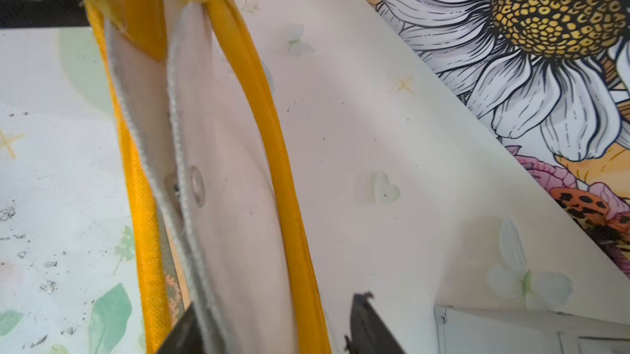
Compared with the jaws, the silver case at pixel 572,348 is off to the right.
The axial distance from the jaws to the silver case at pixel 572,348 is 4.2 cm.
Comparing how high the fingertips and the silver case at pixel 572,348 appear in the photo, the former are higher.
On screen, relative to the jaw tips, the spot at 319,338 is lower.
